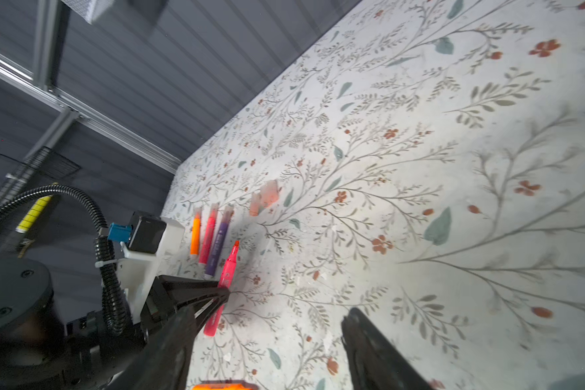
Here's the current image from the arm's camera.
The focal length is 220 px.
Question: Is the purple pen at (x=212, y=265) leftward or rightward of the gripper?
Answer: Left

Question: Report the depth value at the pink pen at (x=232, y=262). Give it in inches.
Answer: Around 11.5 in

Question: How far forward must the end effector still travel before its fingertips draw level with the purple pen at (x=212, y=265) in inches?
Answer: Around 9.8 in

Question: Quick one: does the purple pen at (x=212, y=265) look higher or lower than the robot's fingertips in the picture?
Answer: Higher

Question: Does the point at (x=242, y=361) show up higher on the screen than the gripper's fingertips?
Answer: No

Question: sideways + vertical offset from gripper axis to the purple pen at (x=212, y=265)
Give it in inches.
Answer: 4.0 in to the left, 8.1 in down

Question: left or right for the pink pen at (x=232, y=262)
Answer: Left

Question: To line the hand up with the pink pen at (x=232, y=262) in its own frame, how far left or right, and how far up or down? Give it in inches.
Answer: 1.9 in to the left, 4.7 in down

